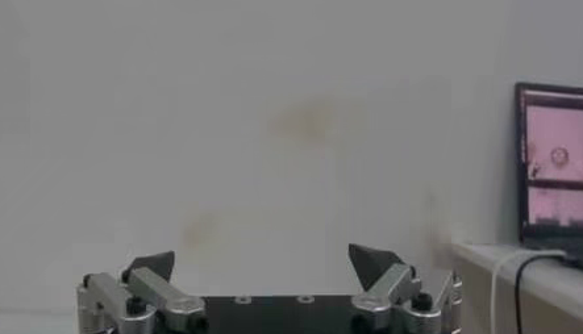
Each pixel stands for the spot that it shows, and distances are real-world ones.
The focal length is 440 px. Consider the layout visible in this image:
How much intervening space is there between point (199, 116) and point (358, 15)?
0.31m

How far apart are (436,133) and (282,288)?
36.2 cm

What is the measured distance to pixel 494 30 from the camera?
0.77m

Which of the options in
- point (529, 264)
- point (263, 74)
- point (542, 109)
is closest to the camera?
point (529, 264)

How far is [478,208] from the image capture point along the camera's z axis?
0.77 meters

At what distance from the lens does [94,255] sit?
64.0cm

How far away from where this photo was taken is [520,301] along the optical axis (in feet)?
1.83

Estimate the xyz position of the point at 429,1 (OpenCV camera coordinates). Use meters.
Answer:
(0.229, -0.277, 0.745)

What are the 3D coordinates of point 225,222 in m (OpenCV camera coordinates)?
(-0.105, 0.088, 0.681)

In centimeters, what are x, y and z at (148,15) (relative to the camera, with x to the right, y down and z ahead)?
(-22.1, -23.4, 64.1)

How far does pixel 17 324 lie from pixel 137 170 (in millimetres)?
276

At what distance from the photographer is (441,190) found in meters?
0.76

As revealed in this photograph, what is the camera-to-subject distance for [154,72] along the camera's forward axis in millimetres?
646

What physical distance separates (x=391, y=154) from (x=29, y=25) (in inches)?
23.67

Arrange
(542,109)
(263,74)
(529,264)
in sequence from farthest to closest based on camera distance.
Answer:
(542,109) > (263,74) > (529,264)

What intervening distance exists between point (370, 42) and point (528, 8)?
0.963 feet

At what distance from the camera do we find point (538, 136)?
0.77m

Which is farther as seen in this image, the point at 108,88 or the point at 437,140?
the point at 437,140

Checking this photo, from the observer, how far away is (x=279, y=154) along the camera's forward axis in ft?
2.29

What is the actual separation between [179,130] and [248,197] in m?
0.15

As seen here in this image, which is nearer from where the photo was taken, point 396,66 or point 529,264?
point 529,264

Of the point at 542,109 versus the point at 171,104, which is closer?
the point at 171,104

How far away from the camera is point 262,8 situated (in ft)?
2.24
